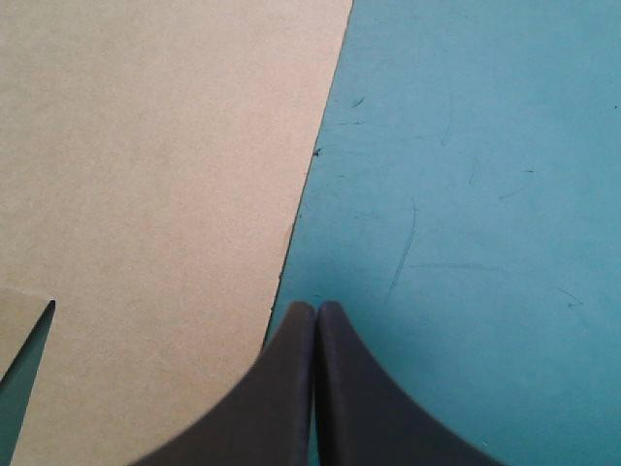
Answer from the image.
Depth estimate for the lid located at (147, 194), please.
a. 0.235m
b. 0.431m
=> a. 0.235m
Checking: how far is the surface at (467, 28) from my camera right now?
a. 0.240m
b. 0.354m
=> a. 0.240m
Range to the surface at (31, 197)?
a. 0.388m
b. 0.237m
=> b. 0.237m
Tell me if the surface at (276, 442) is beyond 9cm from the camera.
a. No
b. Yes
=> a. No
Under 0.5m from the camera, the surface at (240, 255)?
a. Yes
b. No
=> a. Yes
